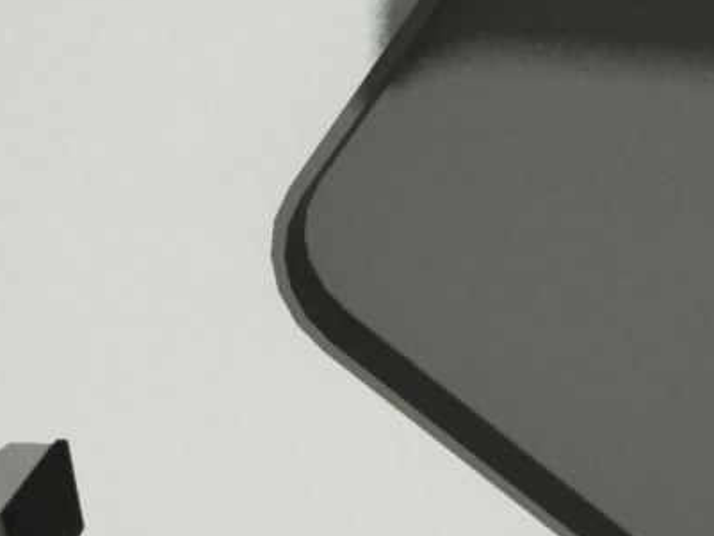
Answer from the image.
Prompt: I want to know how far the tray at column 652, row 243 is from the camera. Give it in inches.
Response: 8.7 in

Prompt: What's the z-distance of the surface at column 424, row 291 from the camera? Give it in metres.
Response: 0.246 m

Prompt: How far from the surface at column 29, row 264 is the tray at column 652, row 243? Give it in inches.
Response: 8.3 in

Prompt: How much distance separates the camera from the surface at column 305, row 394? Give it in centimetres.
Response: 27.8 cm

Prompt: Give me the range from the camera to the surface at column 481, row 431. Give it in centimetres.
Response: 25.5 cm

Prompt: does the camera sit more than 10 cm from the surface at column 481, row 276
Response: yes

